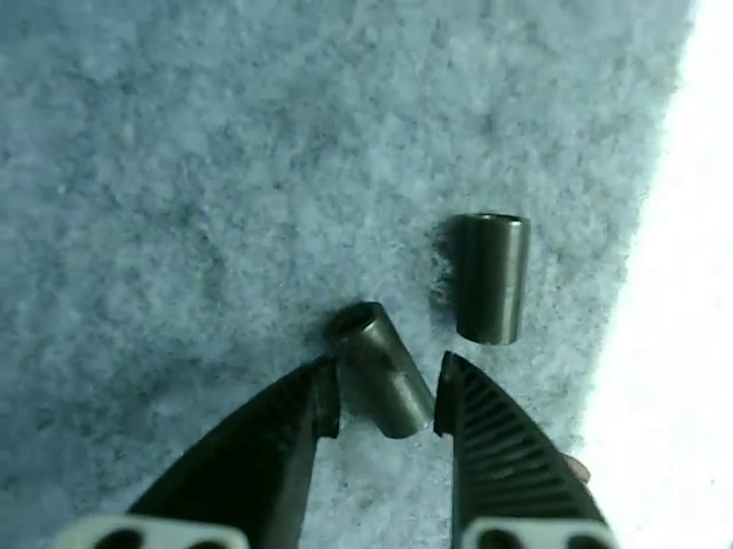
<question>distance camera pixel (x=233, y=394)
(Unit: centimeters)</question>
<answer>13.6 centimeters</answer>
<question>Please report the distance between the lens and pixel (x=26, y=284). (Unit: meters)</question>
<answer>0.116 meters</answer>
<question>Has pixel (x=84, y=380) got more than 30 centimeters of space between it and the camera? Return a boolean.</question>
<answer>false</answer>
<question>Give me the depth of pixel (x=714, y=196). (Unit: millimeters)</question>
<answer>172 millimeters</answer>
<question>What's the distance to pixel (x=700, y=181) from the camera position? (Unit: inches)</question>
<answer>6.7 inches</answer>
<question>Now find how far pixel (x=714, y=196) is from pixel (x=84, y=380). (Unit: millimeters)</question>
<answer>195 millimeters</answer>
